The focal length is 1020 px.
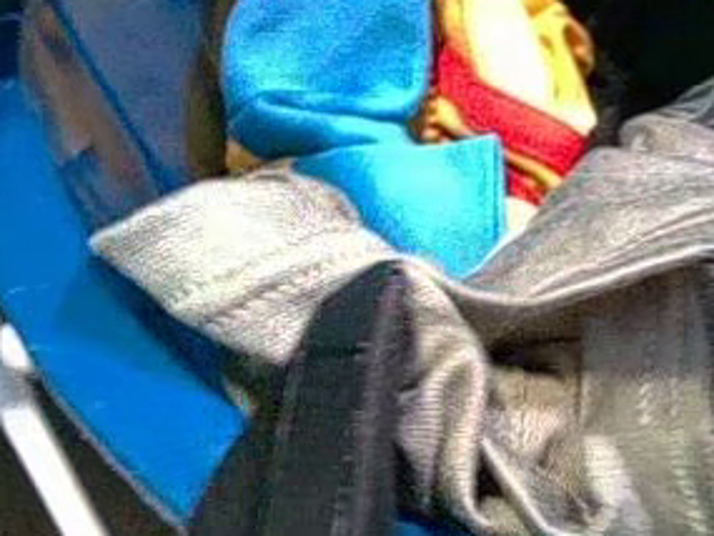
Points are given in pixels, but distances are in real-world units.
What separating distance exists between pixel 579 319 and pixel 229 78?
129 mm

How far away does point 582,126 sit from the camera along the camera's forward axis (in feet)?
0.694

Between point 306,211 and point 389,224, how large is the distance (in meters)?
0.060

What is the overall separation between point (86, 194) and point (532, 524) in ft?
0.317

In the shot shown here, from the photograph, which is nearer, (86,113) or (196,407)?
(196,407)

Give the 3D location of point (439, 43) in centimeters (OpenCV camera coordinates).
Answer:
(1.9, -5.1, 22.5)

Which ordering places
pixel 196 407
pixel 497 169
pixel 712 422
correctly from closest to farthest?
1. pixel 712 422
2. pixel 196 407
3. pixel 497 169

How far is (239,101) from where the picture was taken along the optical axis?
22.9 centimetres

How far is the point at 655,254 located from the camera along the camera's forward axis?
118 millimetres

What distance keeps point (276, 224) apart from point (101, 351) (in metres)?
0.030

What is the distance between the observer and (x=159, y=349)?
0.463ft

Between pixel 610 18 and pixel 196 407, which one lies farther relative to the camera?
pixel 610 18

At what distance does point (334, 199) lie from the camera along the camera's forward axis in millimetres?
154

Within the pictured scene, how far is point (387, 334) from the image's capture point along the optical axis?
0.098 meters

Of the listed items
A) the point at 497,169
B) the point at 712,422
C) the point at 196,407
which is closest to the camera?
the point at 712,422

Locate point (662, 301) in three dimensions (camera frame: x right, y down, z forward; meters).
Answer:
(0.037, 0.004, 0.120)

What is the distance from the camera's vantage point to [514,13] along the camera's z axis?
0.714 ft

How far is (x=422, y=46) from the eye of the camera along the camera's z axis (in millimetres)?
218

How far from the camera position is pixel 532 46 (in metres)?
0.215

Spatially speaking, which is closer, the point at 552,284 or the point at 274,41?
the point at 552,284

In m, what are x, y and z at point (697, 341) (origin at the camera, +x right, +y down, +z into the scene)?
(0.039, 0.008, 0.114)

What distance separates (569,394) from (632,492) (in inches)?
0.70

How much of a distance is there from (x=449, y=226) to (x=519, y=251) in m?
0.057
